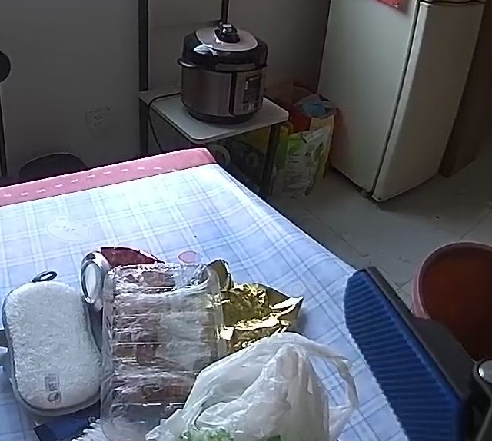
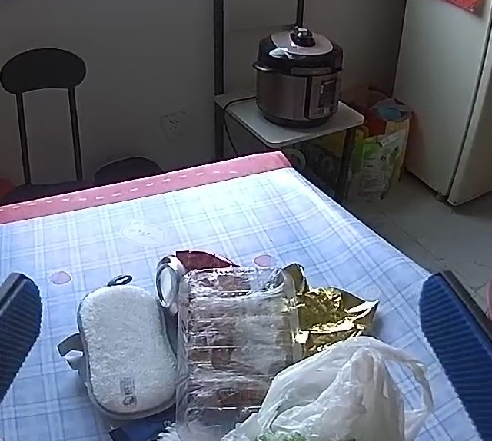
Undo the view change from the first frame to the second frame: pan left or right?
right
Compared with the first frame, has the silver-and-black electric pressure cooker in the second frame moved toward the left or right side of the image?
right
